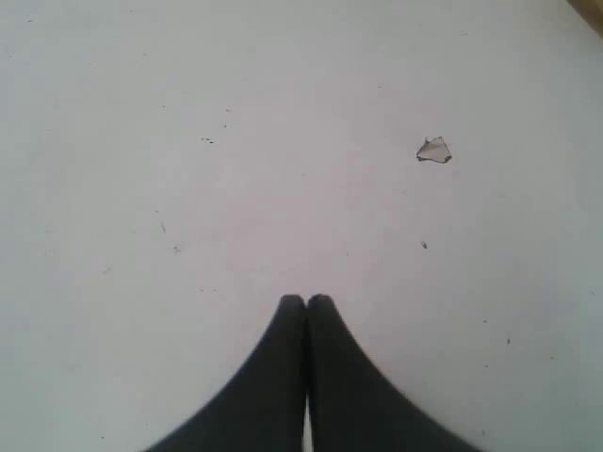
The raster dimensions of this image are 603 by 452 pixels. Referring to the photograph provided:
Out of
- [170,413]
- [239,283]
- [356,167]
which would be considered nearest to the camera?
[170,413]

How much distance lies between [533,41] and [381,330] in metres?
0.261

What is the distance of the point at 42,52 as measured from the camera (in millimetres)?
348

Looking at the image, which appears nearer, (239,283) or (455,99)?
(239,283)

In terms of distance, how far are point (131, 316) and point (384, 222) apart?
0.134 m

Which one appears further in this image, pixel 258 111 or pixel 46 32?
pixel 46 32

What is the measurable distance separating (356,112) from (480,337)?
6.20 inches

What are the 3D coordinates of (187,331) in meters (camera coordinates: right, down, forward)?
(-0.051, 0.058, 0.211)

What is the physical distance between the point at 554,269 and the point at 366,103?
0.149 meters

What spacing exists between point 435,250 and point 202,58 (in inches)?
8.55

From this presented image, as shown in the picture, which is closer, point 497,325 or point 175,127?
point 497,325

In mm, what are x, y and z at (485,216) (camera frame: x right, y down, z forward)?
(99, 6, 249)

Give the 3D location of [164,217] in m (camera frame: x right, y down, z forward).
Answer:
(-0.073, 0.006, 0.250)

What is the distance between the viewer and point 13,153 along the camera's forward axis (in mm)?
283

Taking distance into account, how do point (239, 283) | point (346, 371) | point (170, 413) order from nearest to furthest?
point (346, 371) → point (170, 413) → point (239, 283)

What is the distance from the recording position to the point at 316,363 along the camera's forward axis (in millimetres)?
85

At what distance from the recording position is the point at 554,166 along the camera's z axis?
27.0 cm

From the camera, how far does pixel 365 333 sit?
21.0 centimetres

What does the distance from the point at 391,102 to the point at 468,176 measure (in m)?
0.075

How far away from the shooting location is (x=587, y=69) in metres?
0.325

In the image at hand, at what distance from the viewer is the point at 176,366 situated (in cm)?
20.2

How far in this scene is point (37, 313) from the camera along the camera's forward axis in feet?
0.716

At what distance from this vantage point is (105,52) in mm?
346
